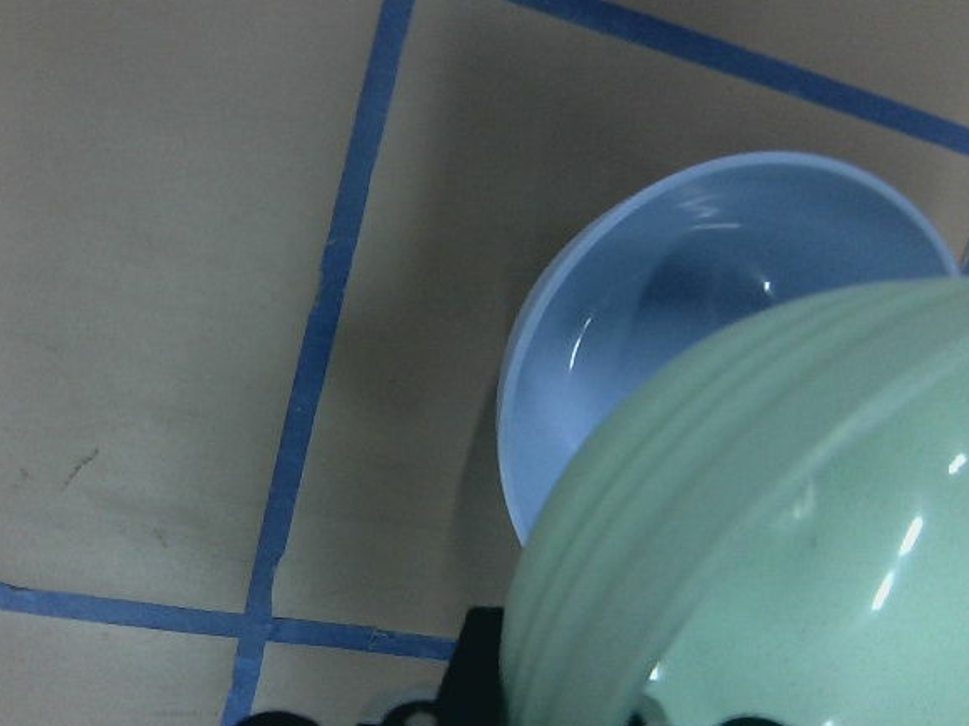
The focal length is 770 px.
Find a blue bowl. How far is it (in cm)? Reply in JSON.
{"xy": [733, 237], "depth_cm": 26.4}
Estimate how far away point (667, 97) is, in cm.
27.2
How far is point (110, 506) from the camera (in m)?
0.271
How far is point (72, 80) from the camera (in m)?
0.239
